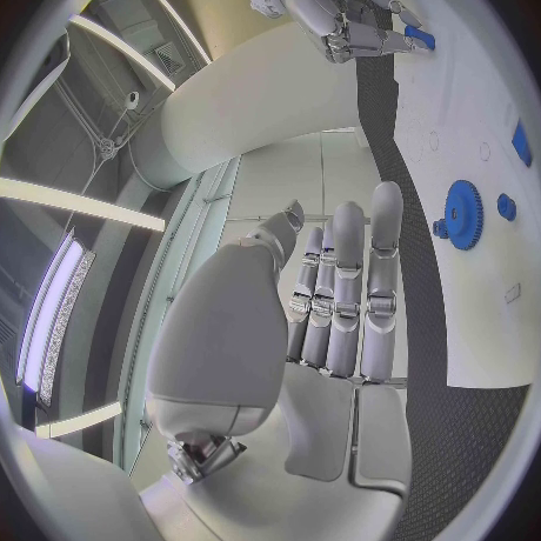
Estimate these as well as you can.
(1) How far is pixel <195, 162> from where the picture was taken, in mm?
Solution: 1402 mm
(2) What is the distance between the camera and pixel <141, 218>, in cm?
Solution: 104.3 cm
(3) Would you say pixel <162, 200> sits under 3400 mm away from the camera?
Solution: yes
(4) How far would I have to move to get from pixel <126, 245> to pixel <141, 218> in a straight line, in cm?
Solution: 34.1 cm
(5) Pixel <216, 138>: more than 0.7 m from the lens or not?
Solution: yes
